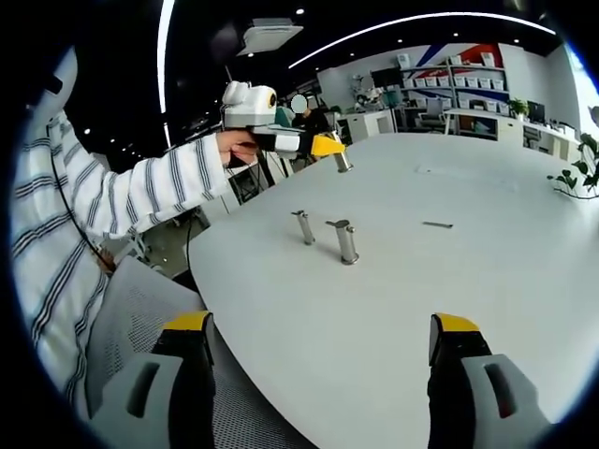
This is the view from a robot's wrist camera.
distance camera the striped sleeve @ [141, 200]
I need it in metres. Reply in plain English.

Roughly 0.23m from the viewpoint.

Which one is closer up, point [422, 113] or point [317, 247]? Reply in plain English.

It looks like point [317, 247] is nearer.

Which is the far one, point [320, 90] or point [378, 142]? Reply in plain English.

It would be point [320, 90].

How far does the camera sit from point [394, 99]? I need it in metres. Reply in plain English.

That's 3.25m.

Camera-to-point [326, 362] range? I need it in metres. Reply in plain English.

Approximately 0.17m.

